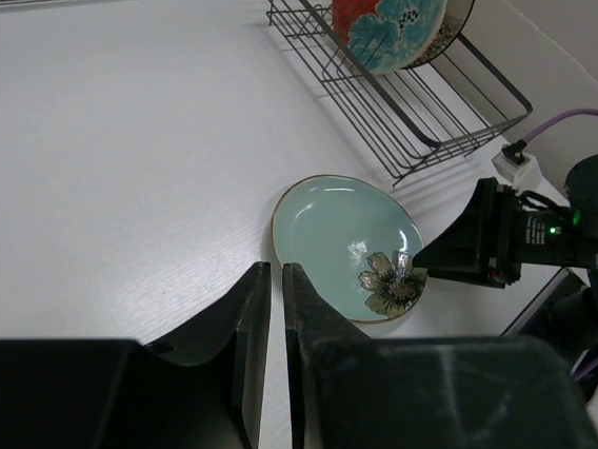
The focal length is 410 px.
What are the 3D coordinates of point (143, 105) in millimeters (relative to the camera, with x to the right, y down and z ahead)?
(-198, -151, 517)

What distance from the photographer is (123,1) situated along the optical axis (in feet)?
2.011

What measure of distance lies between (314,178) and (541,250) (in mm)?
261

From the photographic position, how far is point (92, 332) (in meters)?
0.363

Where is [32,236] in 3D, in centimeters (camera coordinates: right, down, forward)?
(-25.7, 1.2, 38.8)

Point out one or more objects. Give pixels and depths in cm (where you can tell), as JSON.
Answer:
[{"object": "dish rack", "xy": [414, 123]}, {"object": "green plate", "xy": [330, 223], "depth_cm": 51.0}]

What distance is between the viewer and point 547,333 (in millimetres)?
530

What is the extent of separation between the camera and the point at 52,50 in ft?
1.699

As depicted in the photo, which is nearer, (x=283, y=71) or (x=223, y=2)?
(x=283, y=71)

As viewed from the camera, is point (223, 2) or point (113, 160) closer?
point (113, 160)

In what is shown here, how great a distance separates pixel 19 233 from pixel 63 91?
0.657 ft

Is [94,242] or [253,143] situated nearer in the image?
[94,242]

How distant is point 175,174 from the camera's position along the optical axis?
0.479 meters

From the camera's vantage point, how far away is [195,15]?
65.0cm

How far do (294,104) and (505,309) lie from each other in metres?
0.407

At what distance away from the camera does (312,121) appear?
1.987 ft

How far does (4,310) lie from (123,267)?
103mm

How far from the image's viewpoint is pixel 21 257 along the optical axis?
0.376 meters
